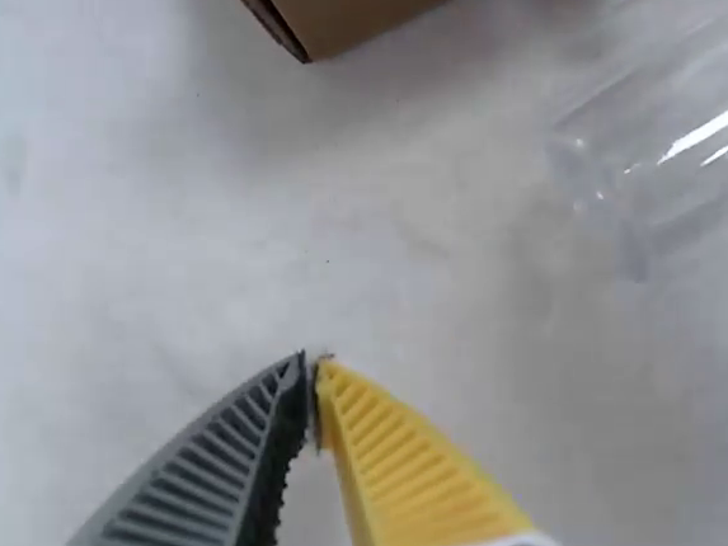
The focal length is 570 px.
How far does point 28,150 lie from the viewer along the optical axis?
0.22 m

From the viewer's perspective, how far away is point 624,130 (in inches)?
6.16

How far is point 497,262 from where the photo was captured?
0.517ft

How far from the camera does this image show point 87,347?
191 mm

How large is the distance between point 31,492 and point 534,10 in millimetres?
219

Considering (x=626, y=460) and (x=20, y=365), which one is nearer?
(x=626, y=460)

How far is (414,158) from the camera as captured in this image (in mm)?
171

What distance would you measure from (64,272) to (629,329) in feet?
0.59

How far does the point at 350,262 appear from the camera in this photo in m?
0.17

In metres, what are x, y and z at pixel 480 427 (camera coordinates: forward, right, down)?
(0.150, 0.030, 0.040)

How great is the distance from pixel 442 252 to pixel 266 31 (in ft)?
0.32

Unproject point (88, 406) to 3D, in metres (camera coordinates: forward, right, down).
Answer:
(0.187, -0.091, 0.044)

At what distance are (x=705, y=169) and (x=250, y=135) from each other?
13.1 centimetres

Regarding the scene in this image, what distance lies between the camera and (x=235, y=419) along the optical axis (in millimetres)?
112

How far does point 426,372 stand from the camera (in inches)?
6.18

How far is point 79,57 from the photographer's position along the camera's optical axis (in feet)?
0.72

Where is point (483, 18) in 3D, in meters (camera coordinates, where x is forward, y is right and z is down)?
(0.175, 0.036, -0.077)

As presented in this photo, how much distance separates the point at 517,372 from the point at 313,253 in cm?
6.9
